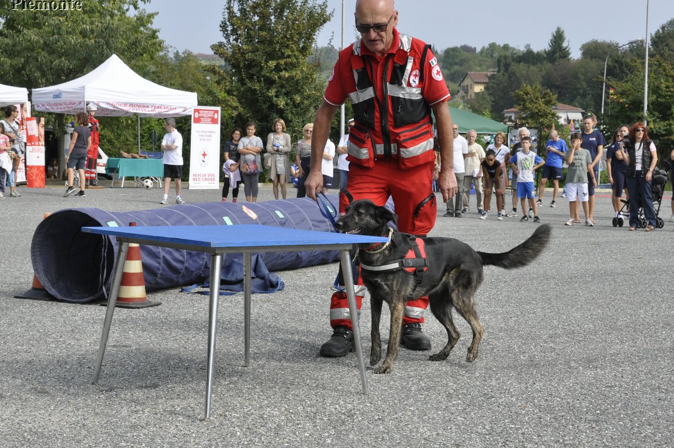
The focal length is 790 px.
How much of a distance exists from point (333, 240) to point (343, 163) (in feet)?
38.1

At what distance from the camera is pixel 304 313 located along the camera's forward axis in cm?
655

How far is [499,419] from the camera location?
386 cm

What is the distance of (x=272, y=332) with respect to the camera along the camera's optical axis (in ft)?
18.9

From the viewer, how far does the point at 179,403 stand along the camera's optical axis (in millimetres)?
3982

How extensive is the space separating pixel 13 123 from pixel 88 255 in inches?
511

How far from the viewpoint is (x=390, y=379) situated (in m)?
4.52

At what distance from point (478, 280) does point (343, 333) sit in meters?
0.93

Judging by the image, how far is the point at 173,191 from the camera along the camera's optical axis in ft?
75.4

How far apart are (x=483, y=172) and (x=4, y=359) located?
1421 cm

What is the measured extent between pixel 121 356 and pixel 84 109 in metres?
17.7

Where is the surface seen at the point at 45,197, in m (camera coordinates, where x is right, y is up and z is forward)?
(-6.90, 0.62, 18.63)

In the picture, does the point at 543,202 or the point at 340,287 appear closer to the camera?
the point at 340,287

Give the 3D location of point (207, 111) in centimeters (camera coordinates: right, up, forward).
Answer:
(-350, 303, 2139)

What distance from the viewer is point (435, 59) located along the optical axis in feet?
16.4

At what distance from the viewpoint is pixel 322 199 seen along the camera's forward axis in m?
7.00

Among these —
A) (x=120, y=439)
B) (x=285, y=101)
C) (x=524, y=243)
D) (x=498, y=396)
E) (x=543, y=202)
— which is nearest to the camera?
(x=120, y=439)

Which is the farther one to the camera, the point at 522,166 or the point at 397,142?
the point at 522,166

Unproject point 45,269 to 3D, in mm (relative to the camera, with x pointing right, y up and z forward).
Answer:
(-2557, -400, 6904)

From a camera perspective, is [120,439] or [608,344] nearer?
[120,439]

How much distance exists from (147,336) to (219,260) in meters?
2.25

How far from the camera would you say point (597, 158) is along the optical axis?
15.3 meters

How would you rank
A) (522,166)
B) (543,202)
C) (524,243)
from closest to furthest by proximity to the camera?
(524,243), (522,166), (543,202)
